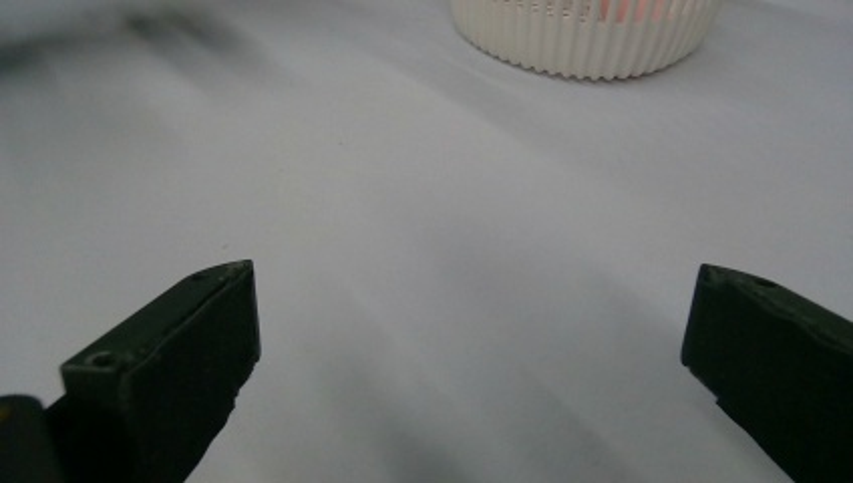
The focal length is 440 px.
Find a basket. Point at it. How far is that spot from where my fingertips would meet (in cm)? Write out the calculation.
Where the fingertips would meet: at (460, 266), depth ≈ 11.2 cm
Basket: at (588, 35), depth ≈ 20.4 cm
Forward = object depth − fingertip depth = 20.4 − 11.2 = 9.2 cm
Right of the fingertips ≈ 6.7 cm
Down from the fingertips ≈ -10.3 cm
Total distance = √(forward² + right² + down²) = √(9.2² + 6.7² + (-10.3)²) = 15.3 cm
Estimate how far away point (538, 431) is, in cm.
12.1
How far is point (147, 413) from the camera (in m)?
0.056
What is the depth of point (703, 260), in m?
0.151
